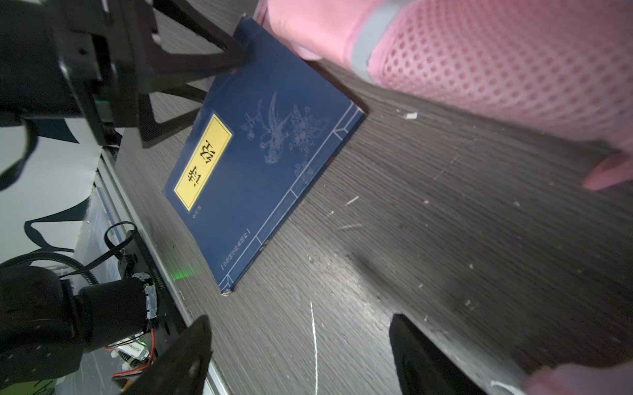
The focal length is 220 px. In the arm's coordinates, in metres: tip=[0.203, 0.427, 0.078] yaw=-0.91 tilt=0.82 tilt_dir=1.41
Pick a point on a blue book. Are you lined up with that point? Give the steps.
Blue book: at (275, 121)
Going straight down, the gripper lands at: (356, 290)
Gap right in the picture ≈ -0.056 m
Gap up in the picture ≈ 0.114 m
Picture right, in the arm's axes = (cos(yaw), sin(yaw)) = (cos(-0.91), sin(-0.91)) = (0.614, -0.790)
Picture up, in the arm's axes = (-sin(yaw), cos(yaw)) = (0.790, 0.614)
Move = gap right * picture right + gap up * picture up = -0.056 * (0.614, -0.790) + 0.114 * (0.790, 0.614) = (0.056, 0.114) m
Goal = tip + move = (0.203, 0.427) + (0.056, 0.114) = (0.259, 0.541) m
Length of the move = sqrt(0.056^2 + 0.114^2) = 0.127 m
Lined up (within 0.02 m)? 0.127 >= 0.02, so no
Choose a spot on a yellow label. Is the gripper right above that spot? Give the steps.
Yellow label: at (216, 136)
Going straight down, the gripper lands at: (356, 290)
Gap right in the picture ≈ -0.124 m
Gap up in the picture ≈ 0.116 m
Picture right, in the arm's axes = (cos(yaw), sin(yaw)) = (cos(-0.91), sin(-0.91)) = (0.614, -0.790)
Picture up, in the arm's axes = (-sin(yaw), cos(yaw)) = (0.790, 0.614)
Move = gap right * picture right + gap up * picture up = -0.124 * (0.614, -0.790) + 0.116 * (0.790, 0.614) = (0.016, 0.169) m
Goal = tip + move = (0.203, 0.427) + (0.016, 0.169) = (0.219, 0.596) m
Length of the move = sqrt(0.016^2 + 0.169^2) = 0.170 m
Lined up (within 0.02 m)? 0.170 >= 0.02, so no
